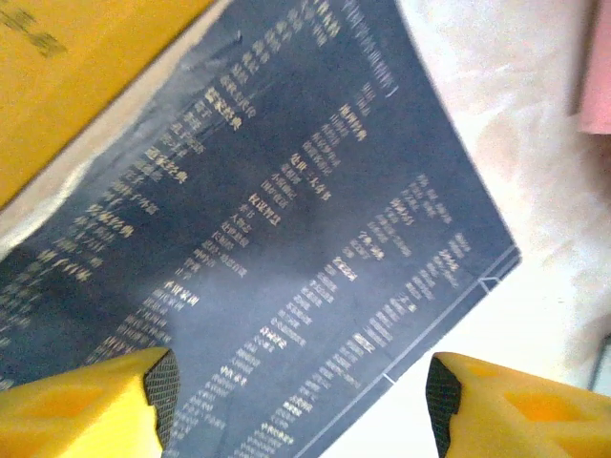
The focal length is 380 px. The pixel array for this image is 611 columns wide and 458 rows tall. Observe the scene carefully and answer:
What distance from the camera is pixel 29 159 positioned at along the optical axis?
0.071 m

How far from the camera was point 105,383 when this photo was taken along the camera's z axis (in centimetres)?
7.2

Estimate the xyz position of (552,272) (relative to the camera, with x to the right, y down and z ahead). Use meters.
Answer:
(0.112, 0.018, 0.165)

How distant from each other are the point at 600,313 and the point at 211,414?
0.654 feet

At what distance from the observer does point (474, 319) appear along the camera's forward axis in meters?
0.157

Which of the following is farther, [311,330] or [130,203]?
[311,330]

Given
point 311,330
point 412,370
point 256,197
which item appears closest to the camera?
point 256,197

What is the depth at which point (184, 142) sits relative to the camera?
7.9cm

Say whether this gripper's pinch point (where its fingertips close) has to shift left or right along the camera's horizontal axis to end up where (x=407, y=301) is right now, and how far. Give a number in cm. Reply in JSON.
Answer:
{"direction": "right", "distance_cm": 3.6}

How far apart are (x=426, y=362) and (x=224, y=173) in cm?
12.0

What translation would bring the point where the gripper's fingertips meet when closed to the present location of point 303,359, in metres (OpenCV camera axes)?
(0.000, 0.007, 0.027)

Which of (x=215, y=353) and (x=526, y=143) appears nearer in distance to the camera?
(x=215, y=353)

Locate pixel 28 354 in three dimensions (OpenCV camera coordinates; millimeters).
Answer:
(-62, 28, 85)

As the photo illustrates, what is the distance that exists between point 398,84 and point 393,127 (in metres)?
0.011

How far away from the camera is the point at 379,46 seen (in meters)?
0.089

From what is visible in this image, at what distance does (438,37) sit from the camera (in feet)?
0.347

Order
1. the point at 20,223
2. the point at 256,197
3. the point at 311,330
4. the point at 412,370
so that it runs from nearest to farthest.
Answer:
the point at 20,223 → the point at 256,197 → the point at 311,330 → the point at 412,370

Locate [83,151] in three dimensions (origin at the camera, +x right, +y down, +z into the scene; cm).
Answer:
(-4.2, -1.6, 7.3)

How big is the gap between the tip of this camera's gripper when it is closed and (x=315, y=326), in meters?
0.024

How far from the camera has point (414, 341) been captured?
0.137 meters

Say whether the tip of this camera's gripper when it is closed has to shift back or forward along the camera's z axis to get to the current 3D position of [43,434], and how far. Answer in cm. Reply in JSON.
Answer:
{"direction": "back", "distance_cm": 3.5}

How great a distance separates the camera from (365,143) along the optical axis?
99mm

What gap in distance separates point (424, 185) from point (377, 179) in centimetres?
1.7

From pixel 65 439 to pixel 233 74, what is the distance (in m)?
0.070

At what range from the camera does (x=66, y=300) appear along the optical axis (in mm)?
83

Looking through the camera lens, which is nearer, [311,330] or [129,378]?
[129,378]

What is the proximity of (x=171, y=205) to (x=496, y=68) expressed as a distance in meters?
0.106
